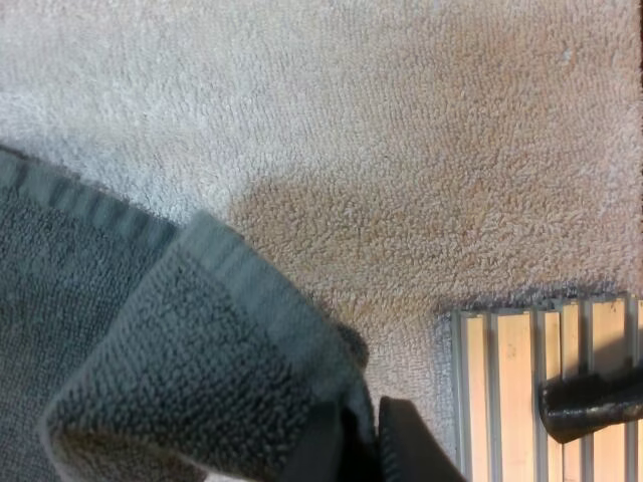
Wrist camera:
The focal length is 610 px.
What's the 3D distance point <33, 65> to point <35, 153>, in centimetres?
Roughly 3.1 cm in a straight line.

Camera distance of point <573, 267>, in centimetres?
Maybe 24.5 cm.

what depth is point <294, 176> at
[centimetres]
About 23.3 cm.

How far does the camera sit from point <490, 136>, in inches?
It's 9.4 in away.

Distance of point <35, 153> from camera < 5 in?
no

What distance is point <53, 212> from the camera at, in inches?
Close to 8.2 in.

